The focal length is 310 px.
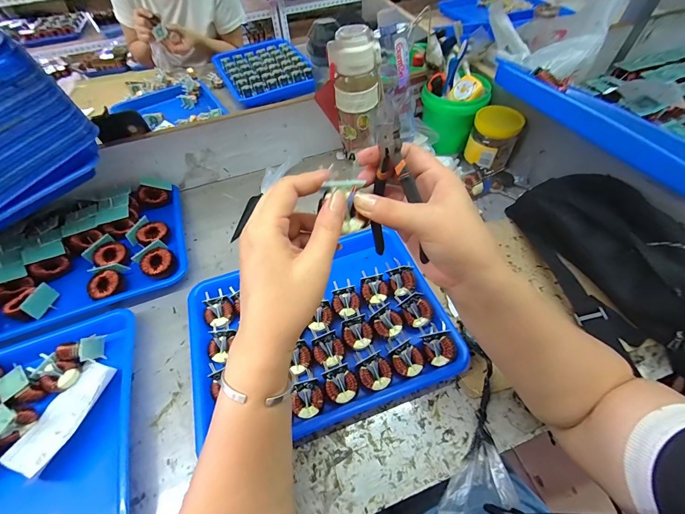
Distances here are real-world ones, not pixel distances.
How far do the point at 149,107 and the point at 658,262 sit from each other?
109.8 centimetres

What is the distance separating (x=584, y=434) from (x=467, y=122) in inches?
20.59

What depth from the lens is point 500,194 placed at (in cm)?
57.2

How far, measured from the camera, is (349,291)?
1.452ft

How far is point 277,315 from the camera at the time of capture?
0.20 m

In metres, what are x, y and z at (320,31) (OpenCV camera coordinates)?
(-0.042, -0.418, 0.571)

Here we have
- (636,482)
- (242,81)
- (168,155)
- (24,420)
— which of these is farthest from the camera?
(242,81)

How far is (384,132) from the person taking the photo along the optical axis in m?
0.23

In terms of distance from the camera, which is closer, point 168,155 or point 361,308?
point 361,308

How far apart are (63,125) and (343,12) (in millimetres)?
993

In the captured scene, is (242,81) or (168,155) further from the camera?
(242,81)

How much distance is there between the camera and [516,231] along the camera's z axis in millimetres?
514

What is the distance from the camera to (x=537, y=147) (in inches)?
21.47

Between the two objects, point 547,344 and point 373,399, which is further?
point 373,399

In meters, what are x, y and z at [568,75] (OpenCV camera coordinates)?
(0.450, -0.359, 0.614)

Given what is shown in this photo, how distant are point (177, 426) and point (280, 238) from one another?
321 millimetres

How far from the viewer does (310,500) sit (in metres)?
0.33

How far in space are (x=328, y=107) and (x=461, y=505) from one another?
0.63 m

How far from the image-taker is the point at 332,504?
325 millimetres

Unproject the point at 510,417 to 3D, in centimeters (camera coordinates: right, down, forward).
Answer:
(19.6, 18.7, 36.1)

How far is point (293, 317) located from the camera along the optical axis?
0.20 metres

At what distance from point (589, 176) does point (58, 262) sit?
85.2 cm

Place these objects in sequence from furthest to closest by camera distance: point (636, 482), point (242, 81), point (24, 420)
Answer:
point (242, 81), point (24, 420), point (636, 482)
